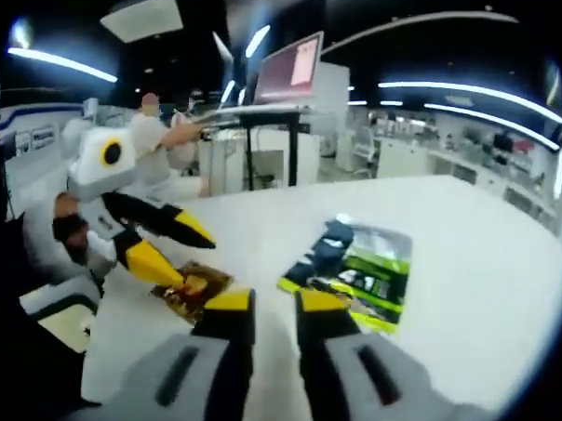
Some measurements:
**Which has the larger distance to the camera, point (230, 210) or point (412, 101)?**
point (412, 101)

**Going by depth from the camera, is point (176, 220) the nearer one relative to point (291, 265)? Reply YES or NO.**
YES

**What's the camera-distance offset of point (302, 237) beyond point (420, 310), in centimetres? Roughly is fine.**
12

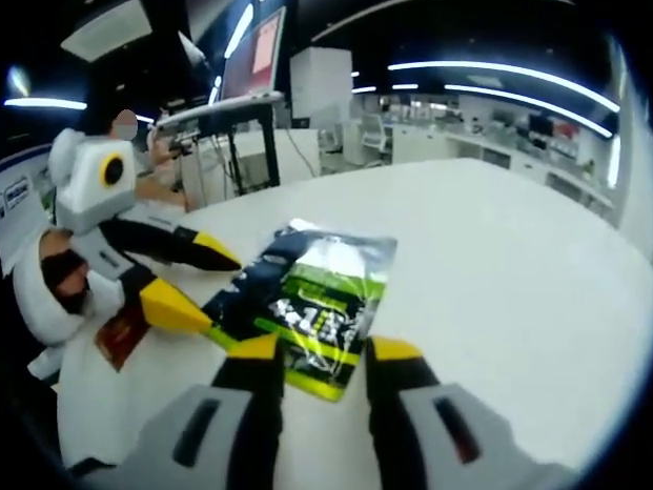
**Which has the larger distance to the camera, point (305, 57) or point (429, 113)?**
point (429, 113)

**Going by depth from the camera, is point (380, 396) the nearer one relative to point (212, 307)? Reply YES or NO.**
YES

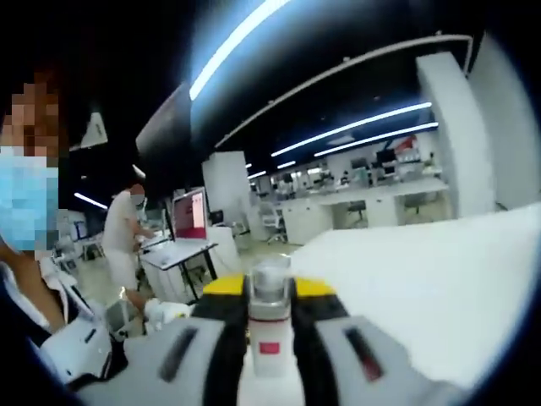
**Which has the larger distance to the camera, point (343, 123) or point (311, 174)?**
point (311, 174)

**Going by depth from the camera, is point (245, 104) the nearer one relative to point (202, 194)? Reply YES or NO.**
NO

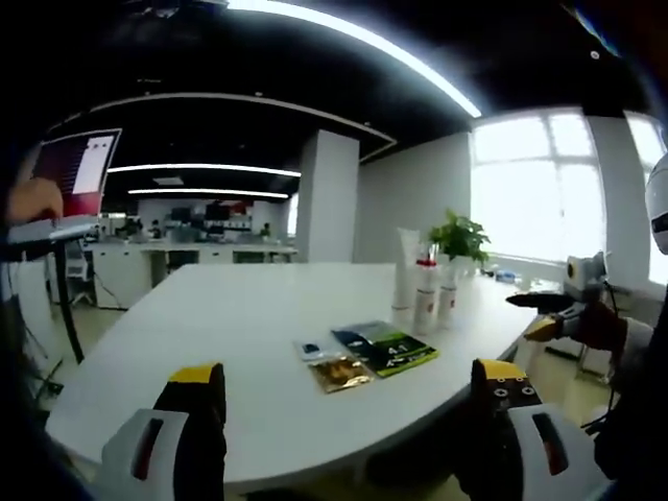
**Which has the larger distance to the camera, point (263, 167) or point (498, 236)?**
point (263, 167)

**Going by depth from the camera, is point (343, 310) the nearer one relative to point (444, 94)? Reply YES or NO.**
YES

